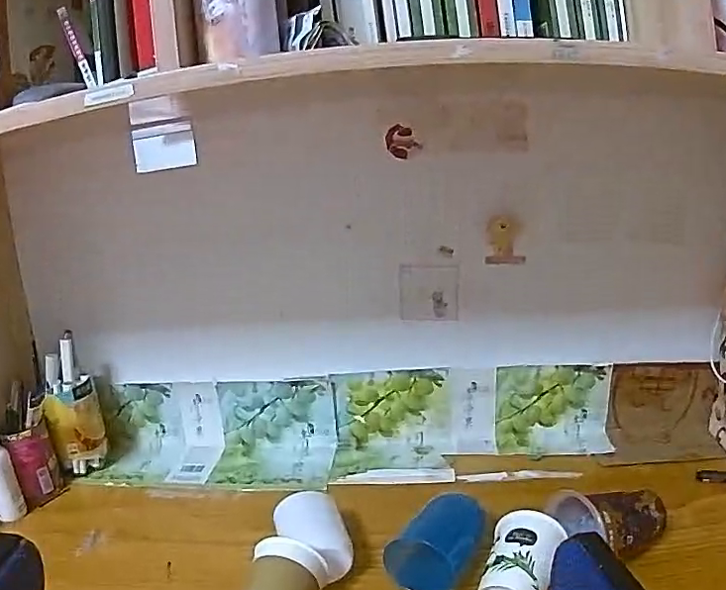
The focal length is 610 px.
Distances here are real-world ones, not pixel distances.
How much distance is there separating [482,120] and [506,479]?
41.4cm

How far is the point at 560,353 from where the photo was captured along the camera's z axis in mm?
733

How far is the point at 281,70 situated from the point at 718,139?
564 mm

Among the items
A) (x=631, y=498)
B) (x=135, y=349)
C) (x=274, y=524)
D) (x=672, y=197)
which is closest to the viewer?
(x=631, y=498)

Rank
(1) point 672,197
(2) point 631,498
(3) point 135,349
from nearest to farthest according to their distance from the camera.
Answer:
(2) point 631,498 < (1) point 672,197 < (3) point 135,349

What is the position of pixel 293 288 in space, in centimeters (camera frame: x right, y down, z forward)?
(-8.4, -0.8, 73.6)

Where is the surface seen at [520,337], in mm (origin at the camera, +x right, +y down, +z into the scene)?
(194, 49, 732)

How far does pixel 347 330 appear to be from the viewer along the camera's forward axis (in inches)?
29.32

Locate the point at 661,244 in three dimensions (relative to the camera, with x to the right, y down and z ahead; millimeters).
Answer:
(371, -71, 691)

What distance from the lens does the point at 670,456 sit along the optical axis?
26.88 inches

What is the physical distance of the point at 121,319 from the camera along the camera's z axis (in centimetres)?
76.0

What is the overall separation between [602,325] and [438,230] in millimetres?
238

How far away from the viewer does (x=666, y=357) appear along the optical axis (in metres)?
0.723

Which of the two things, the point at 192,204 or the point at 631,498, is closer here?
the point at 631,498

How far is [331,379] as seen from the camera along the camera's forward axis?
76.1 cm

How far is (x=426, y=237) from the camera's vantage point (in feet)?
2.332

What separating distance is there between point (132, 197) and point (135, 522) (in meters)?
0.397

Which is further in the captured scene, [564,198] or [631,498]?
[564,198]

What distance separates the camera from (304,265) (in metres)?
0.729

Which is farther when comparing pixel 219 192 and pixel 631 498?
pixel 219 192

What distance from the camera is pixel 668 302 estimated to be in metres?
0.707

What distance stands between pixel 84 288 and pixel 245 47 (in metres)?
0.476

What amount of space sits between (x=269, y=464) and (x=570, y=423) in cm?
39.5
